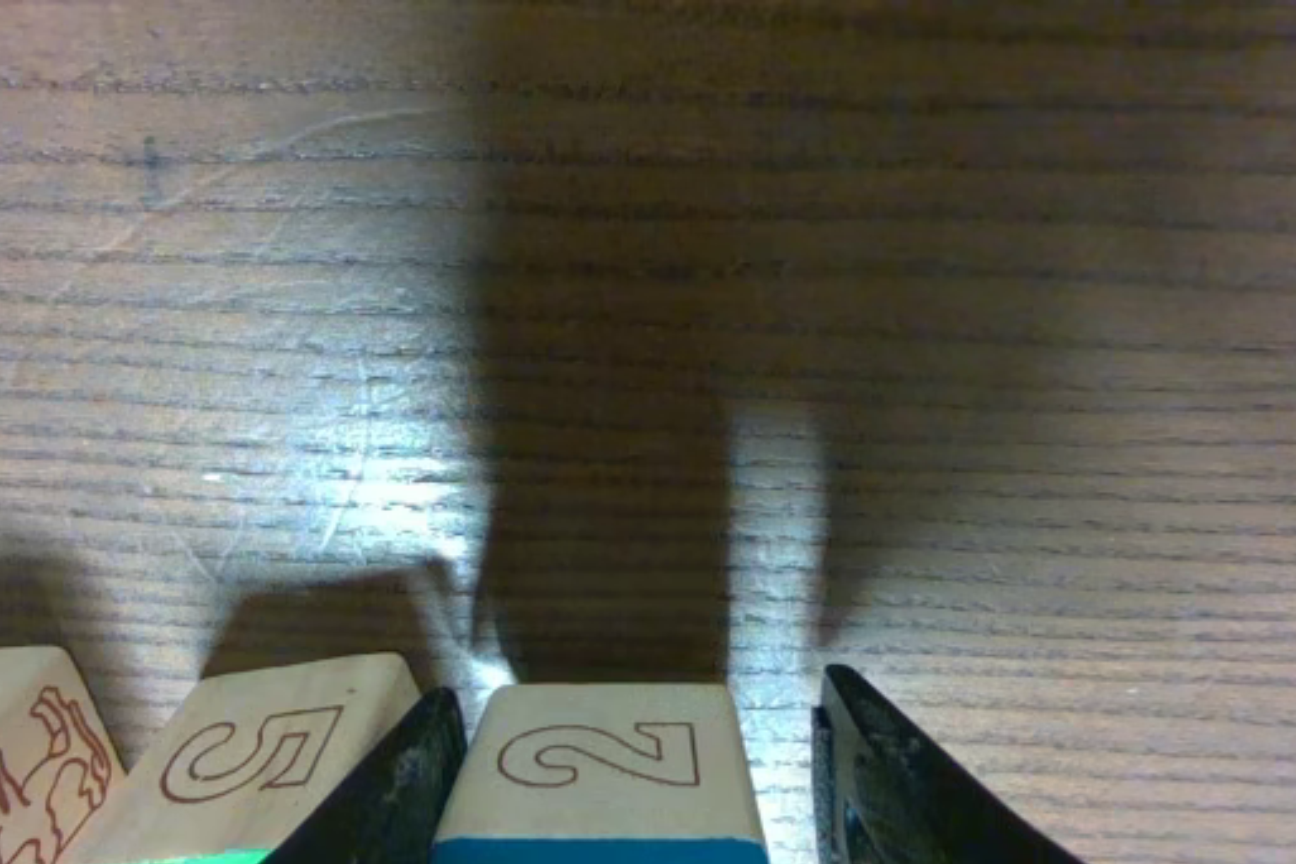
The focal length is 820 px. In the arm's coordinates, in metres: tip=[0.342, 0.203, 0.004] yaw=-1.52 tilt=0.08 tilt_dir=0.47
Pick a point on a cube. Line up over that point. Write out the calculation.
Cube: pixel (605, 807)
Going straight down, the gripper lands at: (619, 751)
Gap right in the image ≈ -0.001 m
Gap up in the image ≈ 0.005 m, after correcting for the viewing angle (in raw pixels, the point is below the landing spot)
Image right, in the arm's axes = (cos(yaw), sin(yaw)) = (cos(-1.52), sin(-1.52)) = (0.051, -0.999)
Image up, in the arm's axes = (-sin(yaw), cos(yaw)) = (0.999, 0.051)
Move = gap right × image right + gap up × image up = -0.001 × (0.051, -0.999) + 0.005 × (0.999, 0.051) = (0.005, 0.001) m
New position = tip + move = (0.342, 0.203) + (0.005, 0.001) = (0.347, 0.204) m
Length of the move = √(0.005² + 0.001²) = 0.005 m
Lined up already (within 0.02 m)? 0.005 < 0.02, so yes
